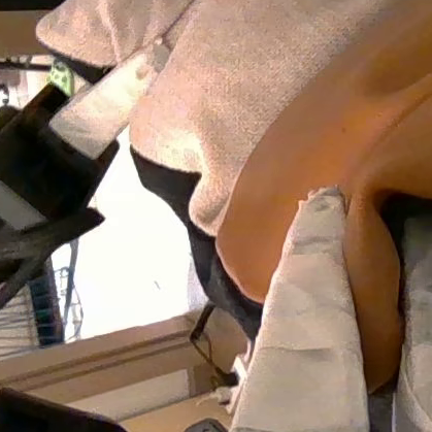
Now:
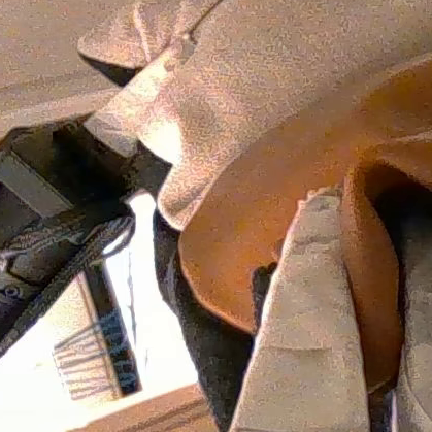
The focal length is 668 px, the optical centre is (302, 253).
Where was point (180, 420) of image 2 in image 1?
[142, 357]
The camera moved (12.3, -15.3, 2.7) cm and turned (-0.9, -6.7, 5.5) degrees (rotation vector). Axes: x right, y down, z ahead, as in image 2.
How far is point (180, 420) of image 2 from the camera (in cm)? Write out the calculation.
In image 1: (142, 357)
Lens distortion: small
Without the rotation = (142, 357) rotated by (0.9, 6.7, -5.5) degrees = (233, 355)
Parallax in y = 355 - 420 = -65 px
Pixels from centre = 355 - 253 = 102 px
Depth = (focal length * move down - pixels from centre * move ahead) / parallax = (668 * (-15.3) - 102 * 2.7) / (-65) = (-10220.4 - 275.4) / (-65) = -10495.8 / (-65) = 161.5 cm
